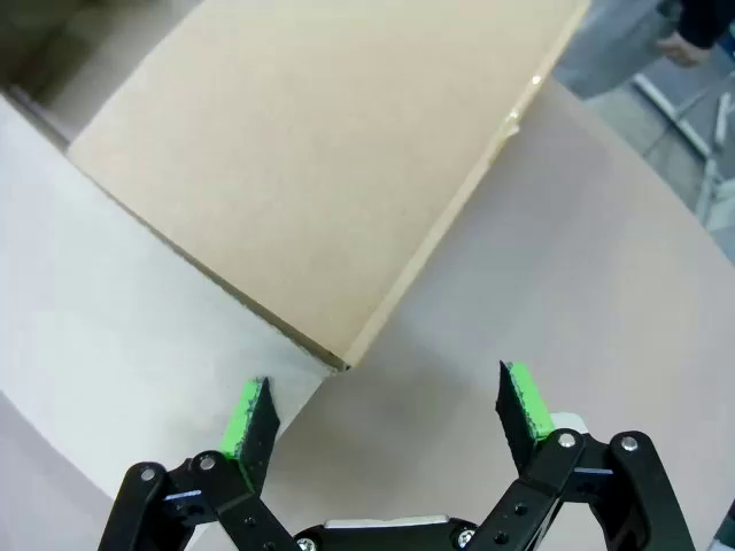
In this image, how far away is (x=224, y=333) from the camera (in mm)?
140

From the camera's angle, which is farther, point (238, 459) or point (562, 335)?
point (562, 335)

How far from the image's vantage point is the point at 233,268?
0.136m

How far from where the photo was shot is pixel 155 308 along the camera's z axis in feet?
0.451

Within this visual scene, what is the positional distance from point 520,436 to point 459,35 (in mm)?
159

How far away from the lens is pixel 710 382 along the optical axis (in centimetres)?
27.4

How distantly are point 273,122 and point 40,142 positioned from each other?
10.6cm

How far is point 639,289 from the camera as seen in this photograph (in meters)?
0.272

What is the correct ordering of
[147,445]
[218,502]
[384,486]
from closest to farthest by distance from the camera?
[218,502] → [147,445] → [384,486]

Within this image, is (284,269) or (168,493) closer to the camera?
(168,493)

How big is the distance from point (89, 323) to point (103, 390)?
2.6 cm

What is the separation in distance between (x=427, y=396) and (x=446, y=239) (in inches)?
3.85

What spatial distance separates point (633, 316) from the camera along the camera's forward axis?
0.882ft

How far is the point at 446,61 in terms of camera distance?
15.4 centimetres

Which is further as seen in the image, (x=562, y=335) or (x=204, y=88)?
(x=562, y=335)

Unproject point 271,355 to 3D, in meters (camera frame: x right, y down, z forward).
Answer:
(-0.034, 0.025, 0.142)

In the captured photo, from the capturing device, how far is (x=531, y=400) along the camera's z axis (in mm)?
113

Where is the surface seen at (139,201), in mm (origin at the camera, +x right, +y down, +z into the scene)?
(-83, -30, 134)

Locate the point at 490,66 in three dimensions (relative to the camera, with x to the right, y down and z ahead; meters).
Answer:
(0.052, -0.093, 0.156)

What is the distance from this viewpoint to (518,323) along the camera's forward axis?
0.257 metres

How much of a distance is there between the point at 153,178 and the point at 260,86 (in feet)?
0.174

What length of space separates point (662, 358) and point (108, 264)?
360 mm

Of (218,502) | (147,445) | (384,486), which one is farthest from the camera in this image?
(384,486)
